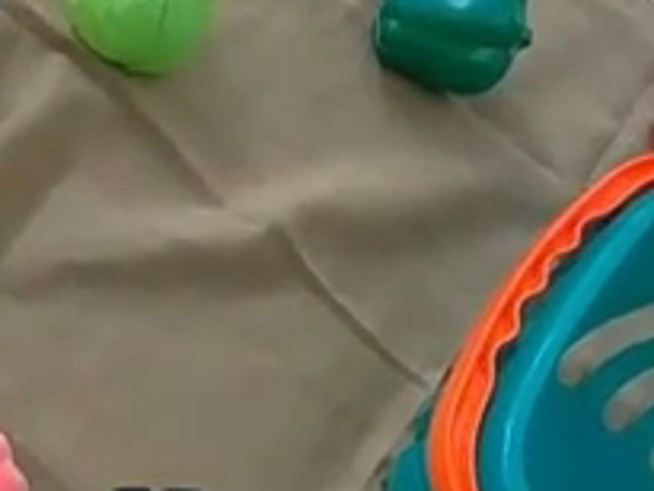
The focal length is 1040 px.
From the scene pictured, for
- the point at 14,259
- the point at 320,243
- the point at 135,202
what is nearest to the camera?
the point at 14,259

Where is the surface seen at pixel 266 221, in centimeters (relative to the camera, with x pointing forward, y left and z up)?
(37.9, 2.3, 0.8)

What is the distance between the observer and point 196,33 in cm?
36.3

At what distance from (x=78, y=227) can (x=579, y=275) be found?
0.156 meters

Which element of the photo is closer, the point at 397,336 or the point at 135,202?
the point at 135,202

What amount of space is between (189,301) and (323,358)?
0.054 metres

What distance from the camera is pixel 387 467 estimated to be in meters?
0.374

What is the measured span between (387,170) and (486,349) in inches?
4.70

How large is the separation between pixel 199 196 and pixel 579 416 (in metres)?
0.173

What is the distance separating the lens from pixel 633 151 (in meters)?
0.486

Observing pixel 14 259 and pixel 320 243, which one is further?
pixel 320 243

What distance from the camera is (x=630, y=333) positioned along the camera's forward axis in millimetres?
416

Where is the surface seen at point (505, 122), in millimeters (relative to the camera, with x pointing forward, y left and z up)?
(454, -68, 48)

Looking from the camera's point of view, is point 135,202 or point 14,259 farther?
point 135,202

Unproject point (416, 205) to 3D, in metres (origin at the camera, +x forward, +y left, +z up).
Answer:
(0.415, -0.031, 0.014)

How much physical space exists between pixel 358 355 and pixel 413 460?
47 millimetres

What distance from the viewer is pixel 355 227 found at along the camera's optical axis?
39.8 cm

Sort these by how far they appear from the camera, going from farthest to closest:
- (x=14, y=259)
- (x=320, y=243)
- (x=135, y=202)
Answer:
1. (x=320, y=243)
2. (x=135, y=202)
3. (x=14, y=259)

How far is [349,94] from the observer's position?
1.377 ft

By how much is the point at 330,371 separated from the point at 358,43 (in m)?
0.135

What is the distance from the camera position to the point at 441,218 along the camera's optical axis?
16.53 inches

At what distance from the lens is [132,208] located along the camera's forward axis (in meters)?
0.356

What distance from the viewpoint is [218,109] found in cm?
38.7
